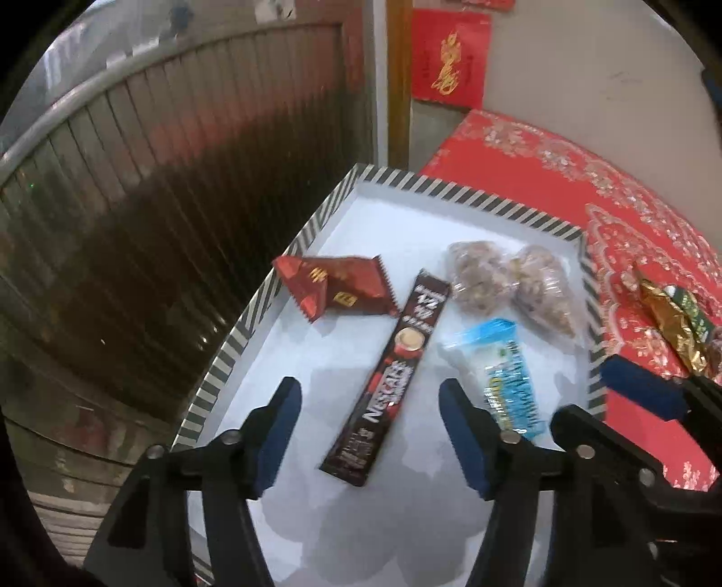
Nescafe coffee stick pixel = [388, 384]
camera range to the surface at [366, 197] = 253 mm
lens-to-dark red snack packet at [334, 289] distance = 159 mm
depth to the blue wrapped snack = 136 mm
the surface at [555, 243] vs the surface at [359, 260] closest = the surface at [359, 260]
